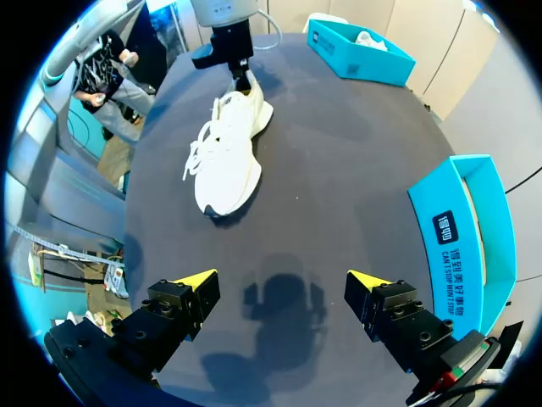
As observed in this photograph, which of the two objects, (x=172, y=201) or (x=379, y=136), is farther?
(x=379, y=136)

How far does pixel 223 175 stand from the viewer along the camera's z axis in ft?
0.82

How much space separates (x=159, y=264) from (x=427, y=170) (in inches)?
25.33

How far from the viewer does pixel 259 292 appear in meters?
0.26

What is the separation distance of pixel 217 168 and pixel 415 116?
602 millimetres

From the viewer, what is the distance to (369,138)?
35.8 cm

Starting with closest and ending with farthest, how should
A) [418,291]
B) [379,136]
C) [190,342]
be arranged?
[190,342]
[418,291]
[379,136]

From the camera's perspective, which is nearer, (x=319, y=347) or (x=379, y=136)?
(x=319, y=347)

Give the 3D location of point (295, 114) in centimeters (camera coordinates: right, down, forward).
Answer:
(3.1, -22.2, 37.7)

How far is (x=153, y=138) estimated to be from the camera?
0.37 m

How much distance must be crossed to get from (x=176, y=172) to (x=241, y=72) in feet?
0.79

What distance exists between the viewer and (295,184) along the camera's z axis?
0.32m

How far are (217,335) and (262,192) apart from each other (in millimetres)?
270

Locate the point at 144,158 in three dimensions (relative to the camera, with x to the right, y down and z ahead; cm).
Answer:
(-35.8, -12.9, 34.6)

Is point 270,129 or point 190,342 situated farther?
point 270,129

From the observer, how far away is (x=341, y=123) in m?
0.37

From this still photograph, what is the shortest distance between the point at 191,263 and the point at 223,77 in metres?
0.55

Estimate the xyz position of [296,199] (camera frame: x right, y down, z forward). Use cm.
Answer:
(2.5, -1.6, 31.1)

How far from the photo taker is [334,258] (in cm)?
28.0

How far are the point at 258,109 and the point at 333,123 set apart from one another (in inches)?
6.90

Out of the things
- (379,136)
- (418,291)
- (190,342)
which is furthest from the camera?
(379,136)

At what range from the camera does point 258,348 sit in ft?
0.76

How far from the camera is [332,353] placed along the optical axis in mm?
225
